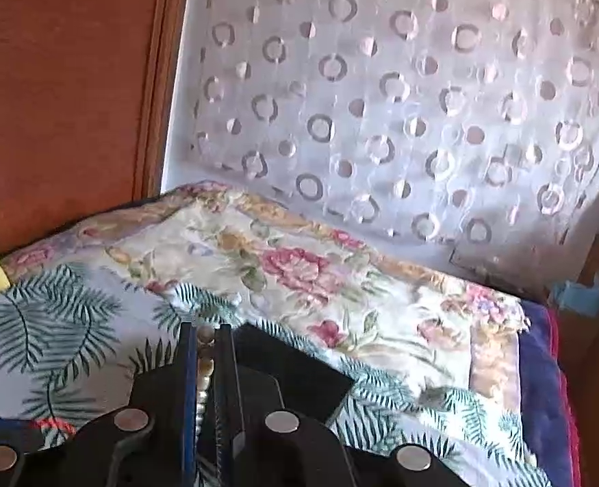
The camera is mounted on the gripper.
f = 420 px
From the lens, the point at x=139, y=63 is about 1.22 m away.
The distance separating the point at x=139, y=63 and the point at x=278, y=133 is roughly 1.07 m.
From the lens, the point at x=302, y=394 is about 0.39 m away.
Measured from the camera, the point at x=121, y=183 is 1.35 m away.
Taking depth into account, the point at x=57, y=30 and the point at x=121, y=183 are 0.61 m apart.
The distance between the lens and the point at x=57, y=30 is 0.85 m.
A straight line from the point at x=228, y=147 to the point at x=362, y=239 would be 0.89 m long.
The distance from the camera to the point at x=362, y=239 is 2.25 m.
